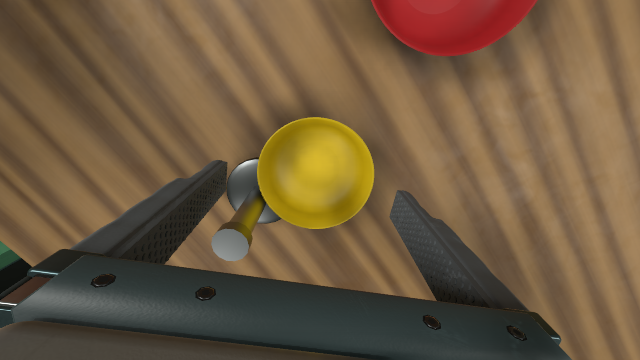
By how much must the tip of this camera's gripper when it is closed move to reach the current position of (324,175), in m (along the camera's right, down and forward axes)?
(0.012, -0.014, 0.127)

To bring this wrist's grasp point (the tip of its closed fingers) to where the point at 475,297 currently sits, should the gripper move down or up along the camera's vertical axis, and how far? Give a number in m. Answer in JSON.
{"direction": "down", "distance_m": 0.038}

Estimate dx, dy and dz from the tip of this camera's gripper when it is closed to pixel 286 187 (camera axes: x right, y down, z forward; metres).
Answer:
(-0.035, 0.001, 0.126)

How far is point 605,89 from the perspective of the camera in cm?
30.6

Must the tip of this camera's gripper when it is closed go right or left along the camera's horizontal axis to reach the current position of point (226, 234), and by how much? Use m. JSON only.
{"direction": "left", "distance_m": 0.072}

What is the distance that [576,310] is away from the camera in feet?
1.336

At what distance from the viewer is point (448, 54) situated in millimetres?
246

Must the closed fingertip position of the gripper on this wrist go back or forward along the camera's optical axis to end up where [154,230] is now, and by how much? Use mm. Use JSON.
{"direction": "back", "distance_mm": 100}

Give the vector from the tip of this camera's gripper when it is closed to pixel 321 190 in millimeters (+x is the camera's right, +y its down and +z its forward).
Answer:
(8, 5, 133)

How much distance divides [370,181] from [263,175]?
0.120 meters

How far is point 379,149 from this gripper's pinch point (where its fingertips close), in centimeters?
15.3

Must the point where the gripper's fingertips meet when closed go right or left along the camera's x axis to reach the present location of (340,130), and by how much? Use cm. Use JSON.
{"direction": "right", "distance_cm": 2.9}

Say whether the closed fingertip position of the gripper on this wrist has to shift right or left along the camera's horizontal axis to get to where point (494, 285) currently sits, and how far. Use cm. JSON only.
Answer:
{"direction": "right", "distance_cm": 7.8}

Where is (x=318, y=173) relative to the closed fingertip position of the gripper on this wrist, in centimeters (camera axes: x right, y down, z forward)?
(0.4, -1.6, 12.7)

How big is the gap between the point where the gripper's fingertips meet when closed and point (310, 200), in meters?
0.134

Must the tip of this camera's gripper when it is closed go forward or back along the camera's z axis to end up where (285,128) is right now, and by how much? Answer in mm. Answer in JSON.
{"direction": "forward", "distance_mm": 73}

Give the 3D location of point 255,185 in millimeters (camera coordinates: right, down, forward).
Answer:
(-80, 7, 338)

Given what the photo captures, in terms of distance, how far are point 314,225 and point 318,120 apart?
0.398 ft

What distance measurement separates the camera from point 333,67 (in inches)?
11.89

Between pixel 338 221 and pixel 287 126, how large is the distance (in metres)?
0.123
